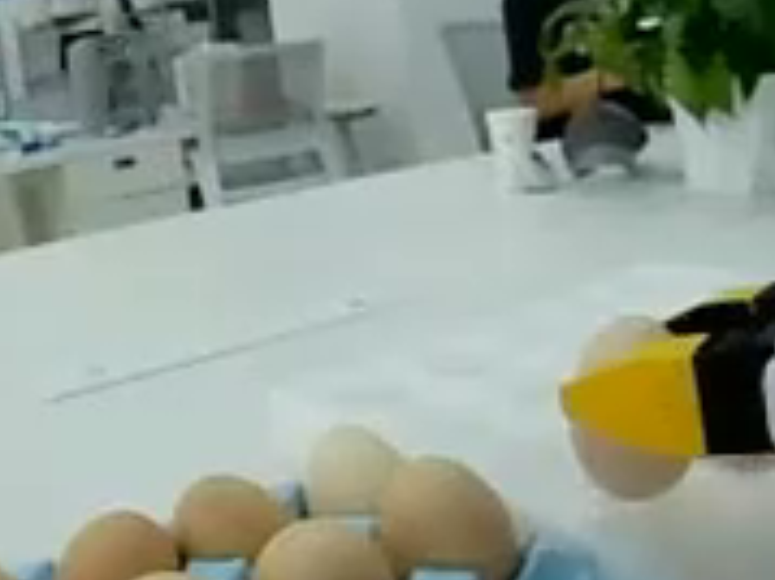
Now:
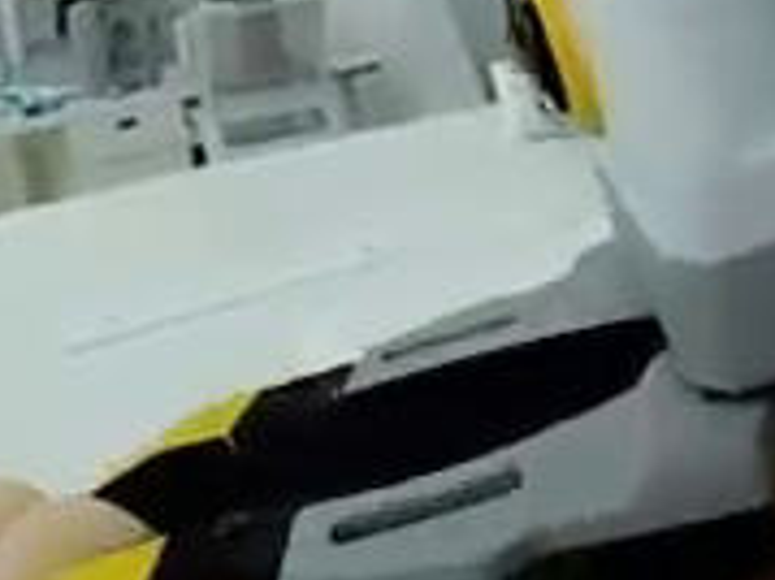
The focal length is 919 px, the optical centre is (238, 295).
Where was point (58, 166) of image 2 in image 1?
[55, 205]
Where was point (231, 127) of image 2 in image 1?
[228, 169]
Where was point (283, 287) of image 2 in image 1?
[267, 340]
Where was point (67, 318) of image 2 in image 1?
[48, 365]
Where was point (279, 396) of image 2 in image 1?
moved
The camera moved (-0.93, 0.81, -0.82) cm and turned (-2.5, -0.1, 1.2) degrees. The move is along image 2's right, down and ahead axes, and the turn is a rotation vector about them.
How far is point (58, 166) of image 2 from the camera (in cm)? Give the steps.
Same point in image 1: (55, 205)
Lens distortion: small
Corrected for the turn = (55, 205) rotated by (2.5, 0.1, -1.2) degrees = (53, 168)
Parallax in x = 53 - 58 = -5 px, too small to triangulate
Depth ~ 296.8 cm
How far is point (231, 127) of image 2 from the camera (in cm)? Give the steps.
Same point in image 1: (228, 169)
Lens distortion: small
Corrected for the turn = (228, 169) rotated by (2.5, 0.1, -1.2) degrees = (226, 128)
Parallax in x = 226 - 231 = -5 px, too small to triangulate
Depth ~ 307.2 cm
